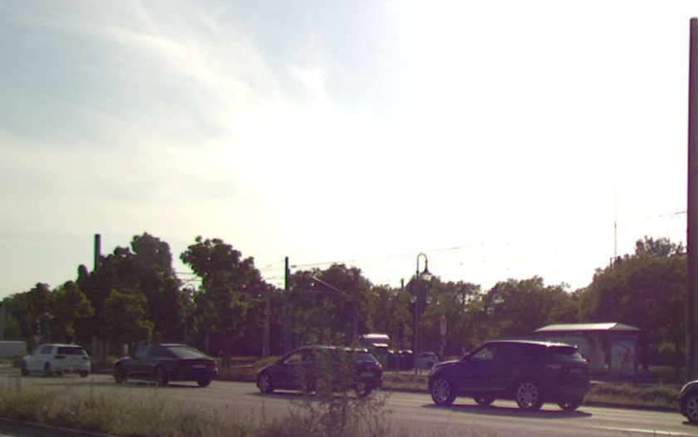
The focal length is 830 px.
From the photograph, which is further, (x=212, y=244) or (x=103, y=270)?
(x=103, y=270)

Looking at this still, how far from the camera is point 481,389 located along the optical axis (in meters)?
19.2

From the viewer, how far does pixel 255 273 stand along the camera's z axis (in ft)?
136

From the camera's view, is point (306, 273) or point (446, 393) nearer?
point (446, 393)

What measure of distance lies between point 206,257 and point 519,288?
138 ft

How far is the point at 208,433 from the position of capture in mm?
9754

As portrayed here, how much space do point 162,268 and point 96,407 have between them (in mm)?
45115

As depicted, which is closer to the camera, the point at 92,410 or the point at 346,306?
the point at 92,410

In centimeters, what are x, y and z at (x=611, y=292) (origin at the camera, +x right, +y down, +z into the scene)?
(1623, 434, 4967)

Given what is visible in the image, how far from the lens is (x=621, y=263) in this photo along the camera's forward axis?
58073mm

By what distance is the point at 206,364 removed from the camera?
29.1 metres

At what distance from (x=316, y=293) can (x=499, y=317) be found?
54.2 feet

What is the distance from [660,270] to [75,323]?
43203mm

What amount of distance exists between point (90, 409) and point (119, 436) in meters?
1.81

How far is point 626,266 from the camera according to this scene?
5799 centimetres

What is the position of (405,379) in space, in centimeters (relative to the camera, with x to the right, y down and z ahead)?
(243, 667, 3510)

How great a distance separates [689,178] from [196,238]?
75.9 feet

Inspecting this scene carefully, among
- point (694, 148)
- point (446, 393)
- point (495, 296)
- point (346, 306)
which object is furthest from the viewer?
point (495, 296)

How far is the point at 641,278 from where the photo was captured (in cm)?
4741

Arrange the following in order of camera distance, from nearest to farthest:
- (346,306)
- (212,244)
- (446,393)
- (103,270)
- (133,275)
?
1. (446,393)
2. (212,244)
3. (133,275)
4. (103,270)
5. (346,306)

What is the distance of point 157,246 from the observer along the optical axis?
5651 centimetres

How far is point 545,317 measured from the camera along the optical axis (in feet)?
246

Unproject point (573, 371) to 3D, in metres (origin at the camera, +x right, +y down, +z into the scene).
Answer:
(5.11, 3.36, 18.27)
